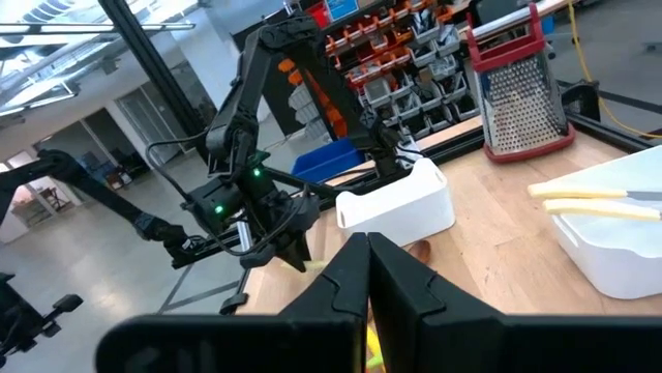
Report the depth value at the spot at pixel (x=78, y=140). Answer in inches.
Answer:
188.4 inches
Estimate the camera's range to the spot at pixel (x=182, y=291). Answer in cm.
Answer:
265.5 centimetres
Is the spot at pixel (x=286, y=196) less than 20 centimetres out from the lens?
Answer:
Nope
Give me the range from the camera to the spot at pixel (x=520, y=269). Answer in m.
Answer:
0.437 metres
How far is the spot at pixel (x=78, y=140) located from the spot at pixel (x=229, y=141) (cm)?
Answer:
559.5 centimetres
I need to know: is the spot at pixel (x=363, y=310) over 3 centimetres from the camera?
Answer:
Yep
